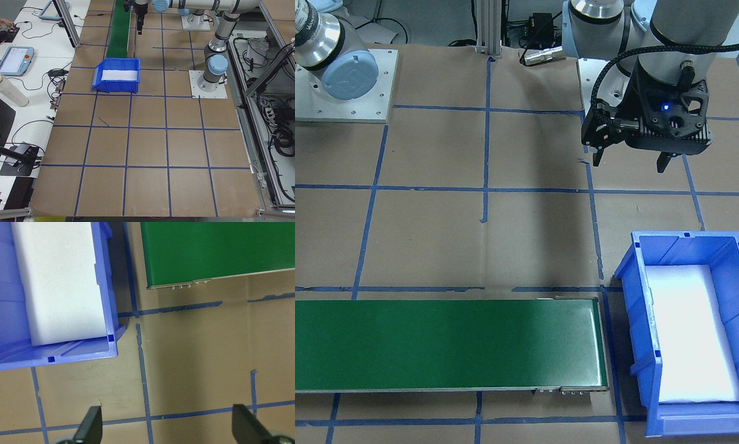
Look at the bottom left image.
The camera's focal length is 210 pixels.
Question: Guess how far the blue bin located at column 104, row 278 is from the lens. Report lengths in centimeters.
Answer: 30.8 centimeters

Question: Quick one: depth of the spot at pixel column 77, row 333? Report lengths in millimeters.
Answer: 428 millimeters

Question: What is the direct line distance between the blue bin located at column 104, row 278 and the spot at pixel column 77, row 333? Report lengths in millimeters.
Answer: 165 millimeters

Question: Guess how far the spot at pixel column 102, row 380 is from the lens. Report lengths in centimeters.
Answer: 47.5 centimeters

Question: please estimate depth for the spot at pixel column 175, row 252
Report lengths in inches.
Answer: 14.5 inches

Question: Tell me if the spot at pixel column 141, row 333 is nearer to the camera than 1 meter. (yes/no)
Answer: Yes

